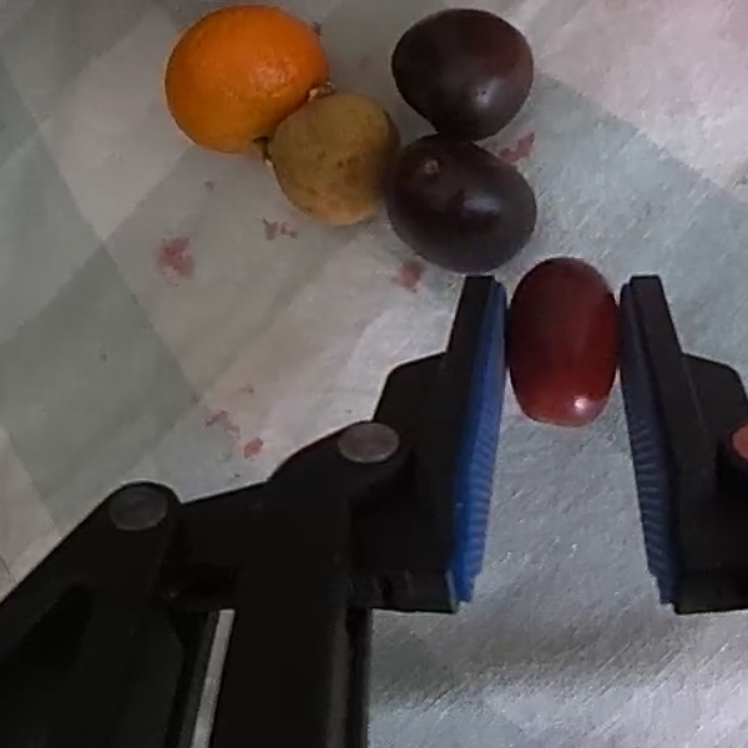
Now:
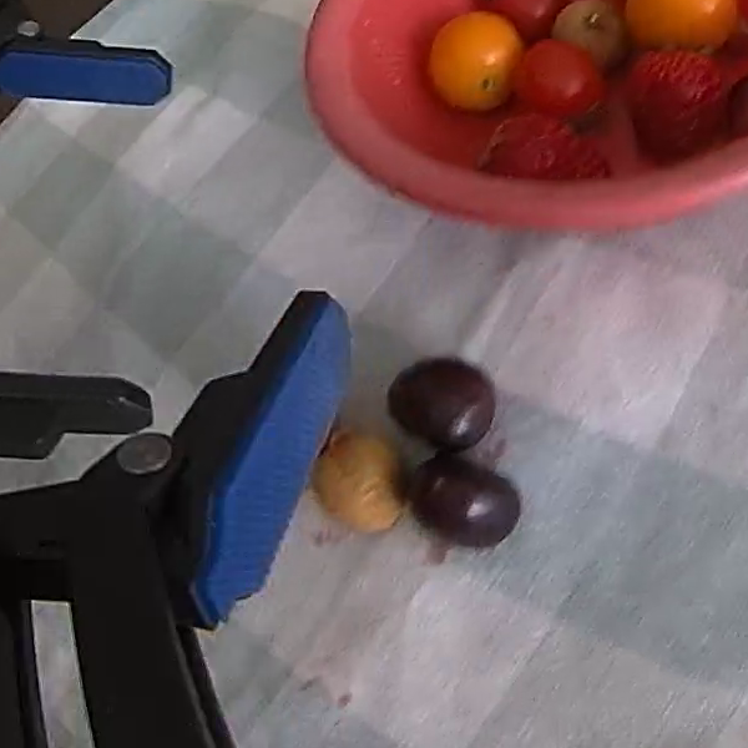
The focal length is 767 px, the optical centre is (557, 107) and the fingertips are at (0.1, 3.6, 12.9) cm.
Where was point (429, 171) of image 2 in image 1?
out of view
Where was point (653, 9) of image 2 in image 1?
out of view
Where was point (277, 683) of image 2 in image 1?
[180, 410]
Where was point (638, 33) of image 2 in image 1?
out of view
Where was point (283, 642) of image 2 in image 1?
[196, 359]
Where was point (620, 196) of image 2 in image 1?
out of view
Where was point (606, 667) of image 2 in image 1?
[595, 476]
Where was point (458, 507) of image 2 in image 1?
[451, 197]
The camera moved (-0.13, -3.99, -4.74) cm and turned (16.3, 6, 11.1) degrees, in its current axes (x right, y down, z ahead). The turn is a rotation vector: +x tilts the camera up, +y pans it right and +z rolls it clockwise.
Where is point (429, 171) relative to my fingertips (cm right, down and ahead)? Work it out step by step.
Same point in image 1: out of view, so can't triangulate
Estimated depth ~ 19.7 cm
Right of the camera = (x - centre x) * depth / focal length = (429 - 557) * 19.7 / 767 = -3.3 cm
Down from the camera = (y - centre y) * depth / focal length = (171 - 107) * 19.7 / 767 = 1.6 cm
Offset = (right, down, depth) - fingertips = (-3.3, 1.6, 19.7) - (0.1, 3.6, 12.9) = (-3.4, -2.0, 6.8) cm
Between the fingers? no
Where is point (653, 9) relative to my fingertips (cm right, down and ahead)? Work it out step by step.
Same point in image 1: out of view, so can't triangulate
Estimated depth ~ 26.1 cm
Right of the camera = (x - centre x) * depth / focal length = (653 - 557) * 26.1 / 767 = 3.3 cm
Down from the camera = (y - centre y) * depth / focal length = (9 - 107) * 26.1 / 767 = -3.3 cm
Offset = (right, down, depth) - fingertips = (3.3, -3.3, 26.1) - (0.1, 3.6, 12.9) = (3.2, -6.9, 13.2) cm
Between the fingers? no
